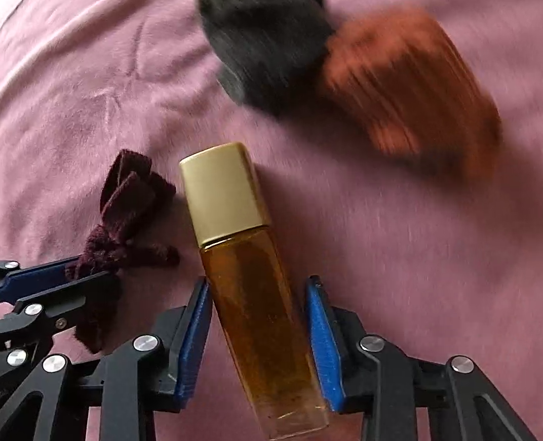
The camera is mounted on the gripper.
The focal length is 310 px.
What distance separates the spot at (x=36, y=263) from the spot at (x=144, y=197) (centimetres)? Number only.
11.4

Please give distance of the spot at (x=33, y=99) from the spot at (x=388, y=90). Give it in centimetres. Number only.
24.7

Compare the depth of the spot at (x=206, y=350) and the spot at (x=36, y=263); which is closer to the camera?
spot at (x=206, y=350)

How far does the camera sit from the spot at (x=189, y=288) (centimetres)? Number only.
14.0

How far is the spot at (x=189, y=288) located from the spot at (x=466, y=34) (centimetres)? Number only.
18.6

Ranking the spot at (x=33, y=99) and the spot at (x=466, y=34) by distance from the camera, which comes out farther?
spot at (x=33, y=99)

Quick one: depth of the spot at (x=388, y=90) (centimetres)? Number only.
8.5

